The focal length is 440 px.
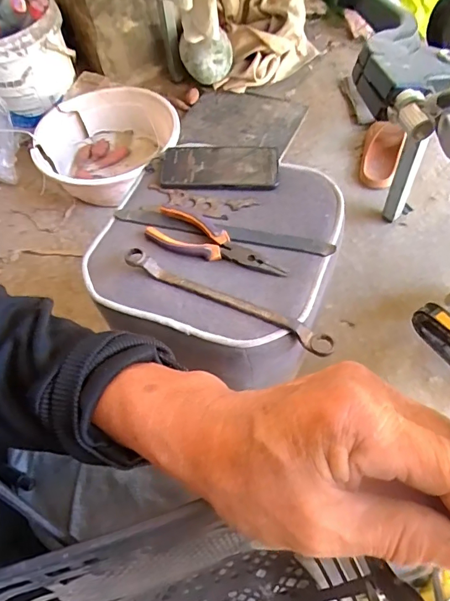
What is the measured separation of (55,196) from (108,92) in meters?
0.276

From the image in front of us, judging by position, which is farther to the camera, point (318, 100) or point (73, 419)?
point (318, 100)

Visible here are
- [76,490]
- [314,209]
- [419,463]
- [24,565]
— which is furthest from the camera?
[314,209]

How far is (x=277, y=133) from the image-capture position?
1.063 metres

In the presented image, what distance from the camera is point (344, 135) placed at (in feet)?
3.543

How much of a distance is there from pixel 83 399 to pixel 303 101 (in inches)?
42.89

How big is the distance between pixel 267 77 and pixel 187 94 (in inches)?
8.55

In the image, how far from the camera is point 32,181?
3.425 ft

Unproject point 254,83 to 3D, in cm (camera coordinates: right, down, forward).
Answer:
(7.7, -56.4, 113.5)

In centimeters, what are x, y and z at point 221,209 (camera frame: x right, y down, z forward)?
(-0.5, -12.3, 59.1)

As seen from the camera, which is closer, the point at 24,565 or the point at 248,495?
the point at 248,495

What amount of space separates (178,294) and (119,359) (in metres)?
0.290

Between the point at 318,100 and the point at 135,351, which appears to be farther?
the point at 318,100

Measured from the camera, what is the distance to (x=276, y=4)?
3.635 feet

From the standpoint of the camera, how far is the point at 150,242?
0.566 m

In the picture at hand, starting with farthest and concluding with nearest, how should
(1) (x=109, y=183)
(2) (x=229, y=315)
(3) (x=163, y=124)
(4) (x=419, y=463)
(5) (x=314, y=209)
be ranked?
(3) (x=163, y=124), (1) (x=109, y=183), (5) (x=314, y=209), (2) (x=229, y=315), (4) (x=419, y=463)

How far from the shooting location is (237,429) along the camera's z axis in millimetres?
181

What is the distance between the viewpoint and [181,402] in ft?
0.685

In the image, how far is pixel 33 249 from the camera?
98.1 cm

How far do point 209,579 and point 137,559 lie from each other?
0.091m

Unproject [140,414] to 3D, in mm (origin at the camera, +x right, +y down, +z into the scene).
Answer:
(-40, 54, 206)

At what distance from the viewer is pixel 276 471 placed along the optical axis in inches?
6.43

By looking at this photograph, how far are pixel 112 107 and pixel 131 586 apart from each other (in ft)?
3.445
